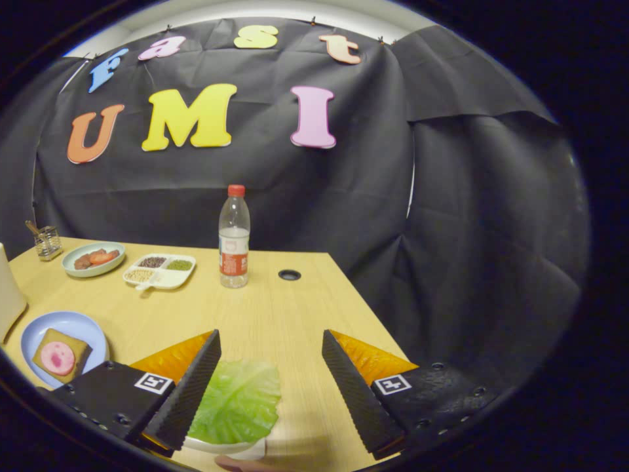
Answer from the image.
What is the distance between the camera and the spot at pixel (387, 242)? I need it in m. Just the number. 0.864
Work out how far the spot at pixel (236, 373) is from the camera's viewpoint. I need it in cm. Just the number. 20.0
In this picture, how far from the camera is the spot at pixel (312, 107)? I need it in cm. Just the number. 65.3
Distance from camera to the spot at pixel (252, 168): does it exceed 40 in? no
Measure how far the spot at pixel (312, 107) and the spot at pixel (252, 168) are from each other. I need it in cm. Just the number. 36.3
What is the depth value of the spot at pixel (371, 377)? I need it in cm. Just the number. 8.0
